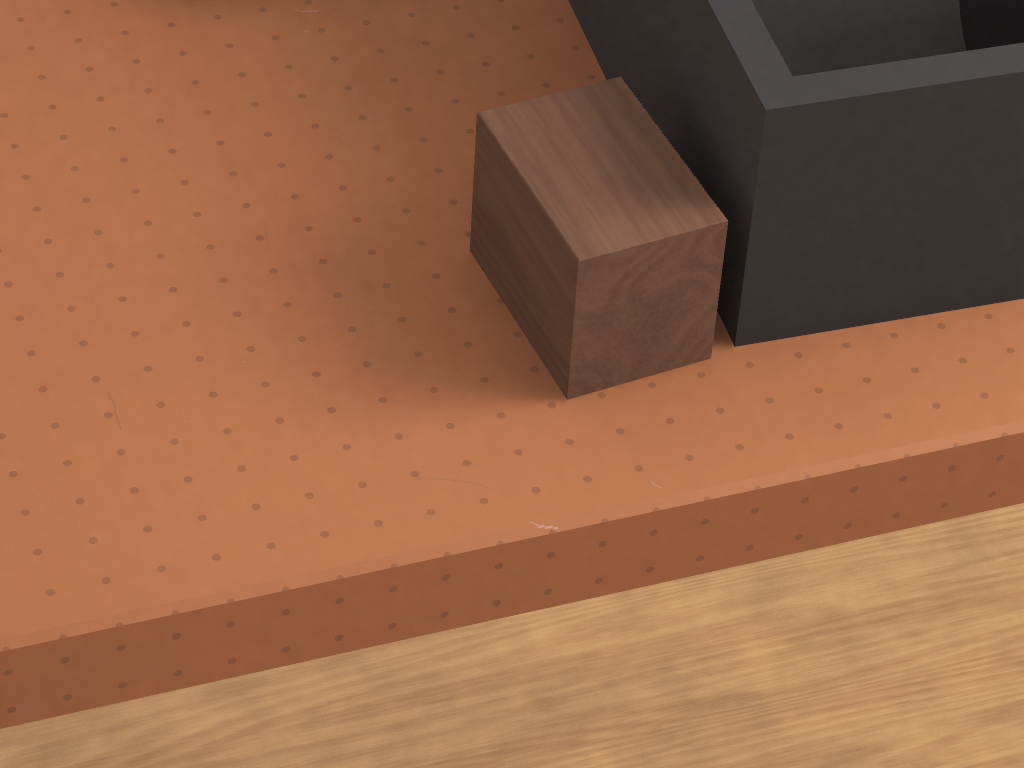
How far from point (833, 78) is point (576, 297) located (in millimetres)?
78

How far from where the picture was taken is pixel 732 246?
78.1 centimetres

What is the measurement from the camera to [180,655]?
73.5 centimetres

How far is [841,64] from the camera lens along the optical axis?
0.870m

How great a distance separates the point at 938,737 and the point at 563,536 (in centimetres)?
120.6

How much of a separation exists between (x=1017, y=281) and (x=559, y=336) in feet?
0.397

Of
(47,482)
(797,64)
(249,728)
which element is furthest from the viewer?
(249,728)

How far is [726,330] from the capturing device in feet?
2.615

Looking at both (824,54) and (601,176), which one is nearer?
(601,176)

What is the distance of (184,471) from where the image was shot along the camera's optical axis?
754mm

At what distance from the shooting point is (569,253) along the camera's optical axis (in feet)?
2.457

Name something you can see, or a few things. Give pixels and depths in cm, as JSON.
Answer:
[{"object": "block", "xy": [596, 236], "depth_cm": 75.1}]

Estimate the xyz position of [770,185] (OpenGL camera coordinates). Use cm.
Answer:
(6.1, 4.7, -75.8)

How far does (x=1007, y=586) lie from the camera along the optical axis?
200.9 centimetres

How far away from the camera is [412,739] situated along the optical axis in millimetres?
1898

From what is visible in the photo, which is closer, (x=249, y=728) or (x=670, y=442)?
(x=670, y=442)

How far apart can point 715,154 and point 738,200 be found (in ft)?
0.057

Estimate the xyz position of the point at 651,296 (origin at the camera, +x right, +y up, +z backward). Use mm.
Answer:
(33, 21, -764)
